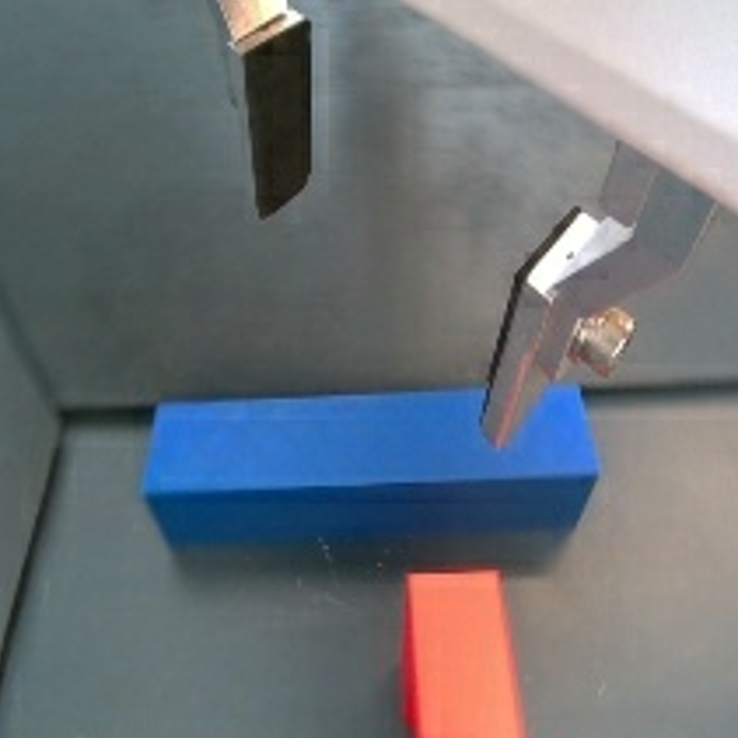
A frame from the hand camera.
### How far does the spot at pixel [666, 435] lie from the point of view of this shot, in millimeters? Answer in a sentence.
Judging by eye, the spot at pixel [666, 435] is 292 mm from the camera.

### Estimate depth: the spot at pixel [155, 578]. I need it in millimeters. Answer in a sentence.
The camera's distance to the spot at pixel [155, 578] comes out to 253 mm.

### What's the range from the camera to the spot at pixel [697, 575], in millimeters? Answer in a sentence.
The estimated depth of the spot at pixel [697, 575] from the camera is 254 mm.

### Compute the norm of the vector from the spot at pixel [666, 435] to the spot at pixel [292, 508]. I need it in millimeters. Answer in a sentence.
The distance separating the spot at pixel [666, 435] and the spot at pixel [292, 508] is roughly 198 mm.

